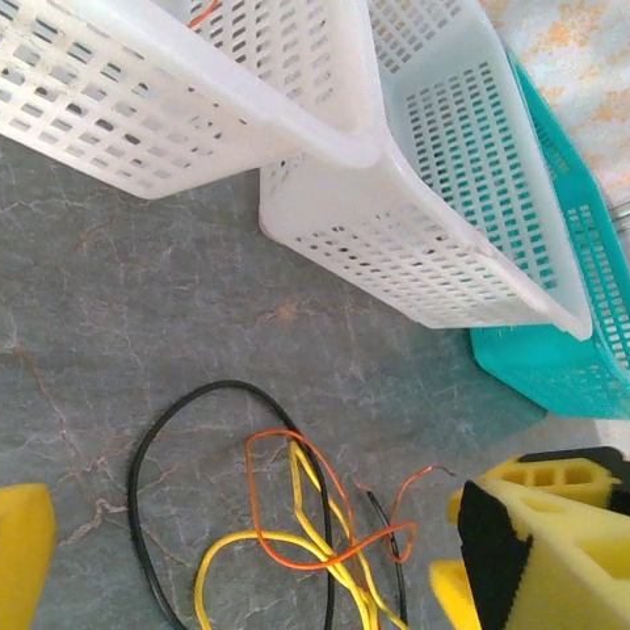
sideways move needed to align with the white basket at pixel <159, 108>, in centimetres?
3.1 cm left.
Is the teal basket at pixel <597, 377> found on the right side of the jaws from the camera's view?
Yes.
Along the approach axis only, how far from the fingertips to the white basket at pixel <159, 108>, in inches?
4.1 in.
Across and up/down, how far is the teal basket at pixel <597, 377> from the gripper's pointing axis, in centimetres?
26.4 cm right, 14.2 cm down.
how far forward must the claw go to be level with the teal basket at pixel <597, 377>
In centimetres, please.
27.0 cm.
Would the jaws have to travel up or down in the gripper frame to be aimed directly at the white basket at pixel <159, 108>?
Up.
